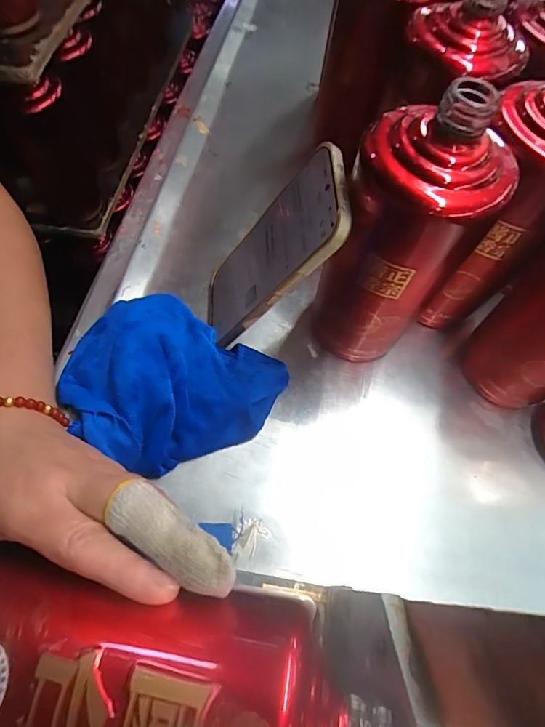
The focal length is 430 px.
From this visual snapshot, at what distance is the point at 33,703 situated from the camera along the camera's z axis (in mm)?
146

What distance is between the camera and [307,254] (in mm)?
252

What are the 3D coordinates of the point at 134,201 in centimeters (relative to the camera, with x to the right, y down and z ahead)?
(-12.7, -14.9, 39.2)

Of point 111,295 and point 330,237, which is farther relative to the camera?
point 111,295

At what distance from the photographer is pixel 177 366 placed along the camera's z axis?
1.001 ft

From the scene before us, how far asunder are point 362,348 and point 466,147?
0.158m

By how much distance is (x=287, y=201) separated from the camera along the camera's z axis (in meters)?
0.290

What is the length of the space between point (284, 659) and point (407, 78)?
0.381 m

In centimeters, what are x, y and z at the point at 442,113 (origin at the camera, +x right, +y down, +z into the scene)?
(8.5, -12.5, 21.2)

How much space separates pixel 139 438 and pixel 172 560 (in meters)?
0.126

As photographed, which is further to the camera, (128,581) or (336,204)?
(336,204)

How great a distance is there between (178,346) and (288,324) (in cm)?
12.2

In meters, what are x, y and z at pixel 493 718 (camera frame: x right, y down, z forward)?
(0.065, 0.104, 0.124)

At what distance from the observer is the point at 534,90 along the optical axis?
0.251m

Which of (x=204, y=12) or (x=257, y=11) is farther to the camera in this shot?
(x=204, y=12)

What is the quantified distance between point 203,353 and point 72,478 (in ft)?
0.449

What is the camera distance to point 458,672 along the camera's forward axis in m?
0.142

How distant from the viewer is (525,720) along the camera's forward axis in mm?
113

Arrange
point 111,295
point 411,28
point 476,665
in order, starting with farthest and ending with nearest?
1. point 111,295
2. point 411,28
3. point 476,665

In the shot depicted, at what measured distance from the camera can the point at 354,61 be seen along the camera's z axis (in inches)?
13.89

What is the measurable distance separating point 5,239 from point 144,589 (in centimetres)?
28.6

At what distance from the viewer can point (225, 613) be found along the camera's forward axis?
16.9cm

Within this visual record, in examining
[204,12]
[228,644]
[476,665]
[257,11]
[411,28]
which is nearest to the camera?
[476,665]
